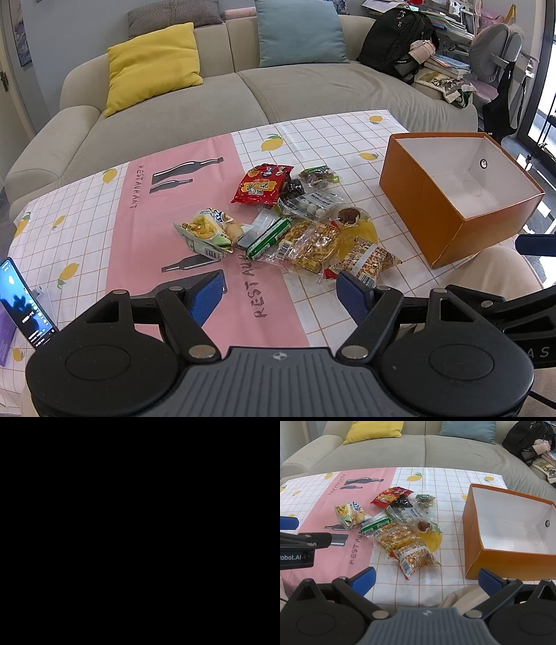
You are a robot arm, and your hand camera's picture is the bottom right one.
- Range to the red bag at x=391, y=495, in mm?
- around 498 millimetres
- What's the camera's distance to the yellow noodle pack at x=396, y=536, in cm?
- around 38.4 centimetres
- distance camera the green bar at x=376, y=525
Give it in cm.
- around 41.4 centimetres
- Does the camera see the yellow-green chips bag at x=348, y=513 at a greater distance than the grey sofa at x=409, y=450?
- no
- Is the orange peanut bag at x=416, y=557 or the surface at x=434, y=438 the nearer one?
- the orange peanut bag at x=416, y=557
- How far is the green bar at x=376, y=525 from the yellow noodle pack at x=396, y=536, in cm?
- around 7.2 centimetres
